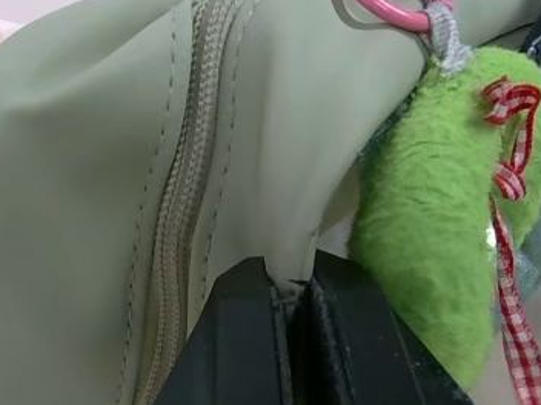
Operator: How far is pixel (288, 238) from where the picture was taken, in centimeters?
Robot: Roughly 8.6 centimeters from the viewpoint.
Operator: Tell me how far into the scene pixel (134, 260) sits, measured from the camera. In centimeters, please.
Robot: 10.7 centimeters or so.
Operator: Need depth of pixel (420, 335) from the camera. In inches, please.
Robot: About 3.5 inches from the camera.
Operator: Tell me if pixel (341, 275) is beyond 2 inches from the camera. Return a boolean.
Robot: True
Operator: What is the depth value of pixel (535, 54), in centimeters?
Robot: The depth is 14.9 centimeters.
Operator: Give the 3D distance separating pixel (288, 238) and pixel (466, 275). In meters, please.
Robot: Just about 0.027 meters.
